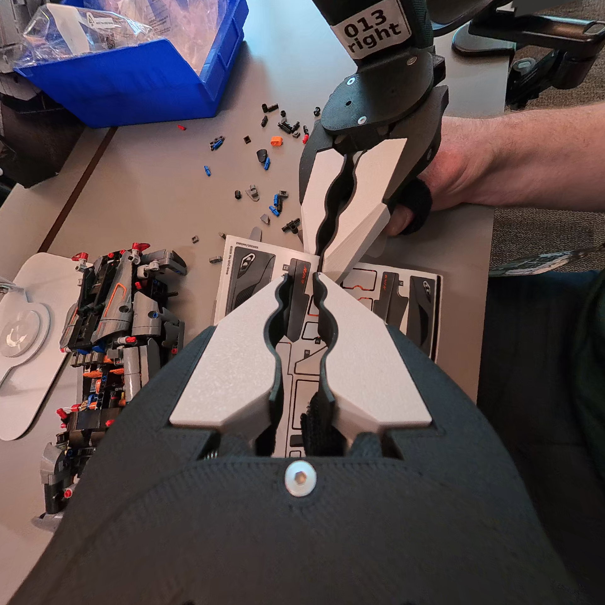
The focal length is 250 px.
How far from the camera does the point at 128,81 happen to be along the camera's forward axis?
35.6cm

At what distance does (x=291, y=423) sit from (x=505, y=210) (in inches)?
47.84

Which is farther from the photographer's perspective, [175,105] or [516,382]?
[175,105]

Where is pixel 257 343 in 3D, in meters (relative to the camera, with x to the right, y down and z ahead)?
(-0.015, 0.014, 0.087)

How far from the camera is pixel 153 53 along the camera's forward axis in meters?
0.311

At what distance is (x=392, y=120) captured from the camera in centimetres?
14.9

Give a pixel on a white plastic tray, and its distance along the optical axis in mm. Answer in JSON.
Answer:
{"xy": [29, 327], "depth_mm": 329}

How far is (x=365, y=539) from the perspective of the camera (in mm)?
42

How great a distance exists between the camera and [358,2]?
0.133 meters

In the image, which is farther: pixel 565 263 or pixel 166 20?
pixel 166 20

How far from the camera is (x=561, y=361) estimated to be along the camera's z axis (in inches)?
10.32

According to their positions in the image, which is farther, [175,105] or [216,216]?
[175,105]

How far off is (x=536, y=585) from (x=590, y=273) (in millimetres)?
431

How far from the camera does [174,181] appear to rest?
370mm

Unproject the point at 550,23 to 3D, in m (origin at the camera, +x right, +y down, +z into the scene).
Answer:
(0.224, -0.252, 0.229)

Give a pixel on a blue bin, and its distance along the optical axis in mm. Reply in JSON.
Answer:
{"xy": [131, 82], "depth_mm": 355}

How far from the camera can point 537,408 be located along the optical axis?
0.252 meters

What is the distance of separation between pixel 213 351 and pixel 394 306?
0.421 feet

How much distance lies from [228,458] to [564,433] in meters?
0.329

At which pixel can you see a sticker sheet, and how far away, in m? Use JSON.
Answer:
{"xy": [409, 294], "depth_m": 0.175}
